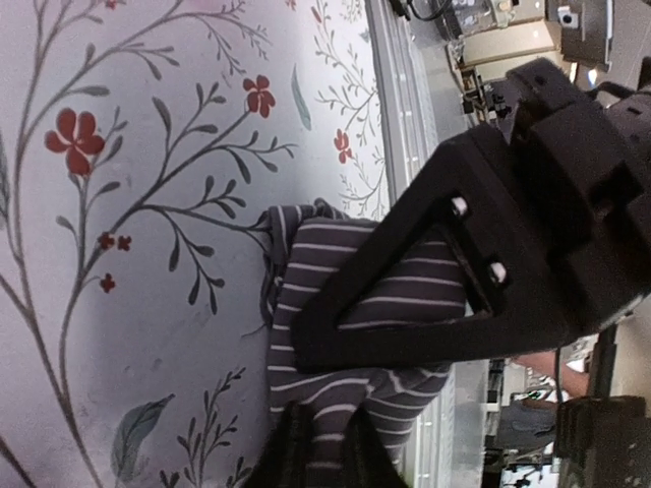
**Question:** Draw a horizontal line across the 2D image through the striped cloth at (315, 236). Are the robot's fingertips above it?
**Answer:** No

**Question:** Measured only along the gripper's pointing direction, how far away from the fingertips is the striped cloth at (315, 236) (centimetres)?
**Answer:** 4.2

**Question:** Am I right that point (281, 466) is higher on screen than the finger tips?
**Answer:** No

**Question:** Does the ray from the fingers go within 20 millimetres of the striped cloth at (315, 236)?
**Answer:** No

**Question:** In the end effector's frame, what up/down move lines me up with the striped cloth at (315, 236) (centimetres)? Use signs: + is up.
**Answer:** 3.8

